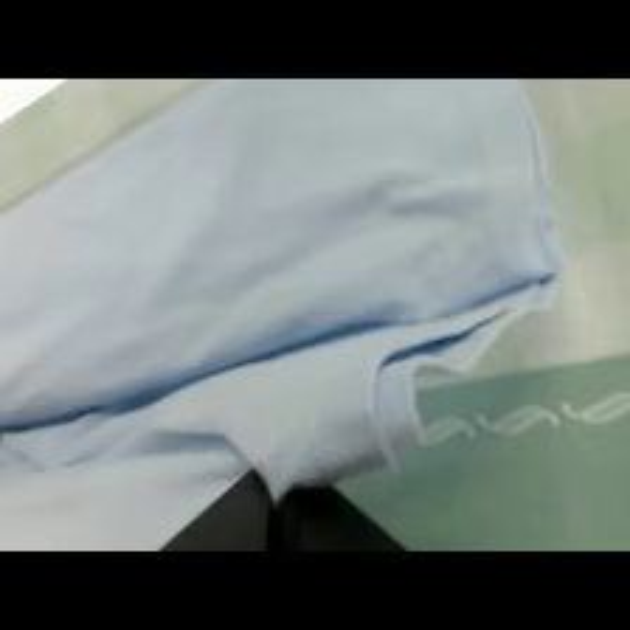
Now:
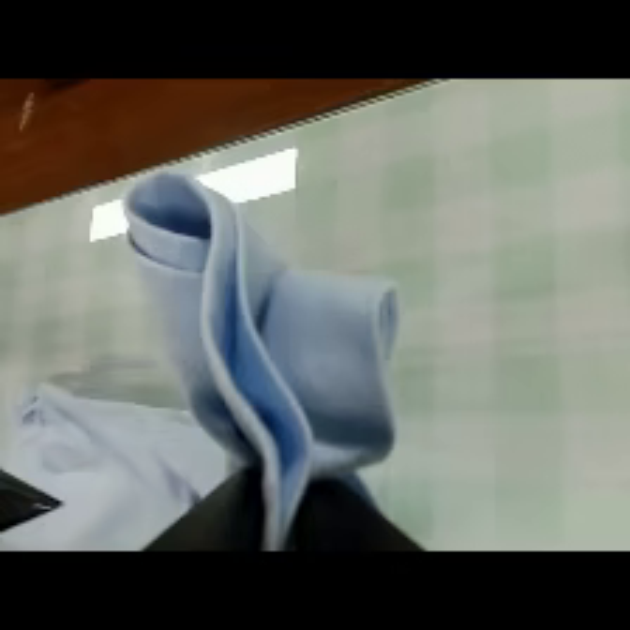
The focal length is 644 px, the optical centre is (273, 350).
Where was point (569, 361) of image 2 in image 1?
[322, 110]
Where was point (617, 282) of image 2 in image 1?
out of view
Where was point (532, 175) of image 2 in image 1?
out of view
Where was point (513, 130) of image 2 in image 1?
out of view
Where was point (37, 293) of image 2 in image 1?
out of view
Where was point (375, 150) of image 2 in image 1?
out of view
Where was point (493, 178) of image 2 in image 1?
out of view
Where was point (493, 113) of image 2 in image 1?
out of view
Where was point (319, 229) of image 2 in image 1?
out of view
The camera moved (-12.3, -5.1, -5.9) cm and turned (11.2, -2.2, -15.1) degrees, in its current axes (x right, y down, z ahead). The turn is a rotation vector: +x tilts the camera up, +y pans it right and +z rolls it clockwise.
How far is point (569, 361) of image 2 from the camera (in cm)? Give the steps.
Match in image 1: (322, 110)
Lens distortion: small
Without the rotation = (322, 110) rotated by (-11.2, 2.2, 15.1) degrees = (386, 266)
Shift in x = 386 - 569 = -183 px
Pixels from centre = 386 - 273 = 113 px
Depth = (focal length * move right - pixels from centre * move ahead) / shift = (644 * (-12.3) - 113 * (-5.9)) / (-183) = (-7921.2 - (-666.7)) / (-183) = -7254.5 / (-183) = 39.6 cm
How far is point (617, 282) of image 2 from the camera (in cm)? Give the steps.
Match in image 1: out of view, so can't triangulate
Depth by eye ~ 39.3 cm
